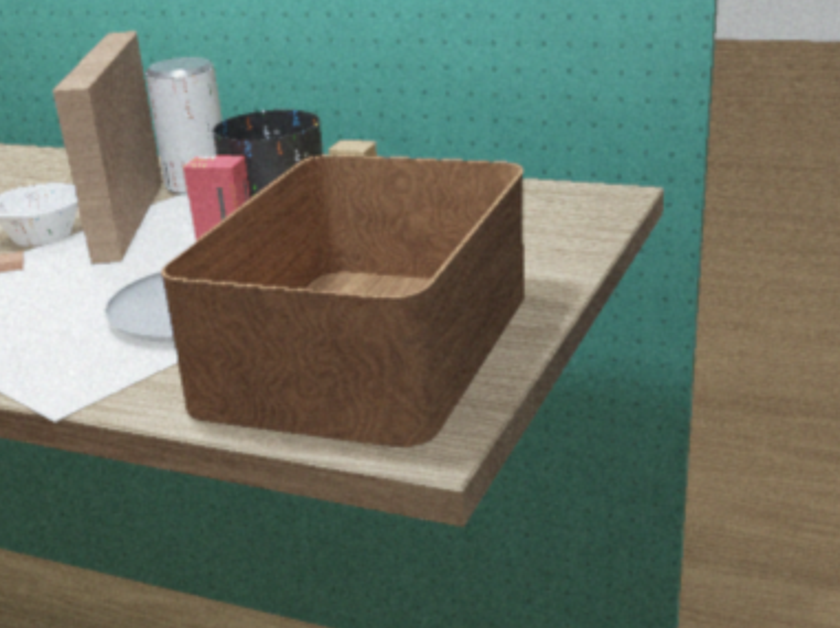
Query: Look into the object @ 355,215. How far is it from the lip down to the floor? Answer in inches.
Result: 3.8 inches.
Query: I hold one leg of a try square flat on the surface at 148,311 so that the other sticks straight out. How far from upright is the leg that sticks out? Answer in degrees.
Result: 0°.
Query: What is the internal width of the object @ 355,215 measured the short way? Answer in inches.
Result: 6.8 inches.
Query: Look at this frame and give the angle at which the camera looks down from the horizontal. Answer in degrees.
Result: 25°.
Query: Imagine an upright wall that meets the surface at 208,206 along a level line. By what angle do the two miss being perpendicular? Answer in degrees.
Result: 90°.
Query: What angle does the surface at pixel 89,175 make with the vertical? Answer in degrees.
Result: 0°.
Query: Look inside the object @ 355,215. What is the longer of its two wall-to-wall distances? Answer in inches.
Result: 9.6 inches.
